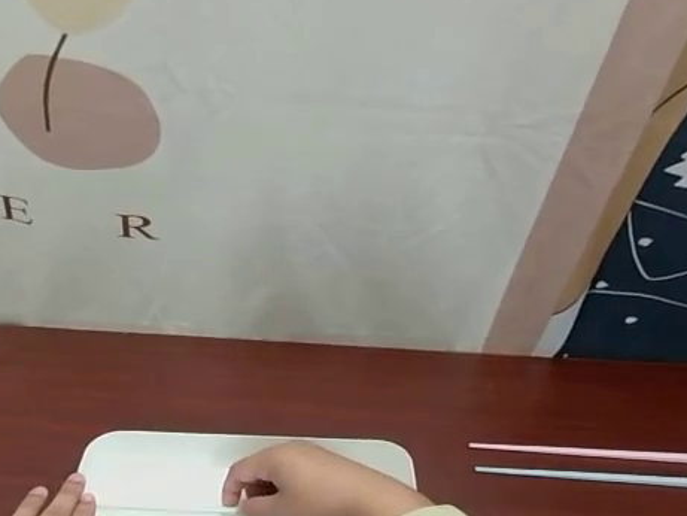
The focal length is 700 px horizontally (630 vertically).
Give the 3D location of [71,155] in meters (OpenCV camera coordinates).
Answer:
(-0.243, -0.101, 0.622)

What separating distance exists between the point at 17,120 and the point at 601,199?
0.515 meters

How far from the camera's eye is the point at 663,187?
0.663 metres

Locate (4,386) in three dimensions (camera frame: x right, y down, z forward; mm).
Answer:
(-329, 137, 647)

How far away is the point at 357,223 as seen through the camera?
25.83 inches

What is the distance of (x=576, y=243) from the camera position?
0.666 m

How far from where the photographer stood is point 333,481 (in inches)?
18.91

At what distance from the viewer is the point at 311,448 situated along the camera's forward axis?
502 mm

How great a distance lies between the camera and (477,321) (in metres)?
0.732

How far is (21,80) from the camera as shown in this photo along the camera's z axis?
0.589m

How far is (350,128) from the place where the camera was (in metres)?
0.609

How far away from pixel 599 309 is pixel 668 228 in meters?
0.113

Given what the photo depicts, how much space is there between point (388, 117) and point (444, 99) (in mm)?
47

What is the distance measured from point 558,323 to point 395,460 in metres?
0.272

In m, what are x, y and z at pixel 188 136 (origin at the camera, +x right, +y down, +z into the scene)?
(-0.135, -0.115, 0.612)

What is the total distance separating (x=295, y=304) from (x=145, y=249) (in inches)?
6.30

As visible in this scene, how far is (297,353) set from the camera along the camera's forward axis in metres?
0.744
